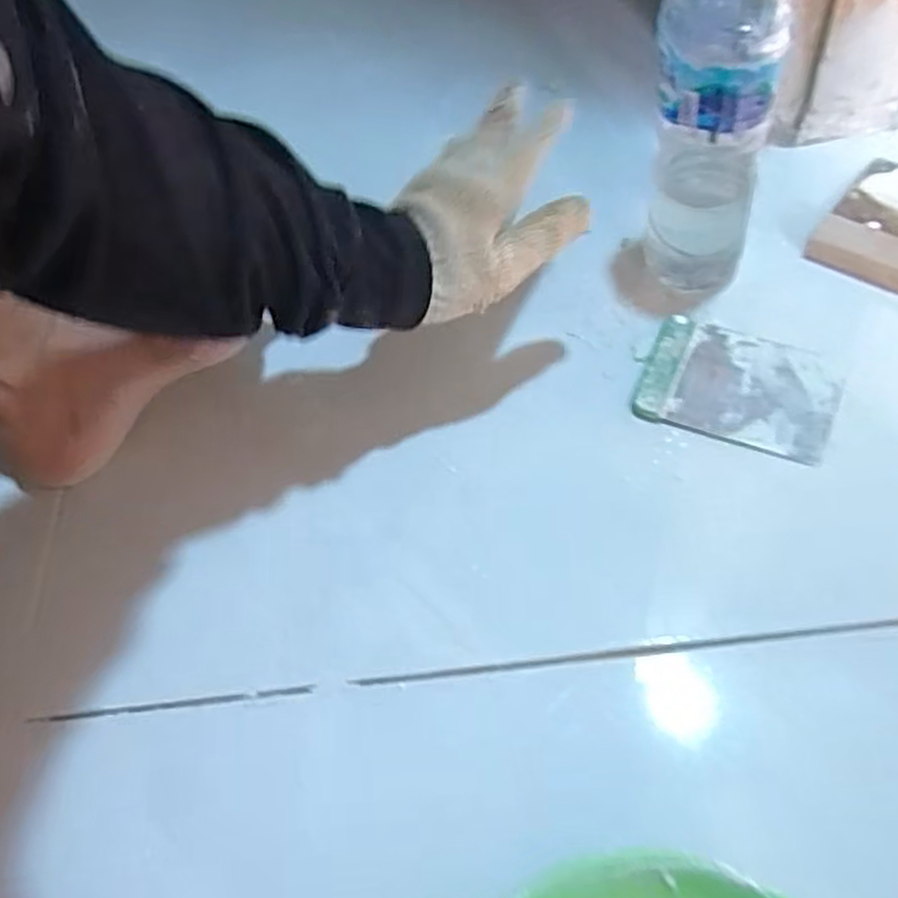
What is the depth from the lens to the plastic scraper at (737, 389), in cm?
45.6
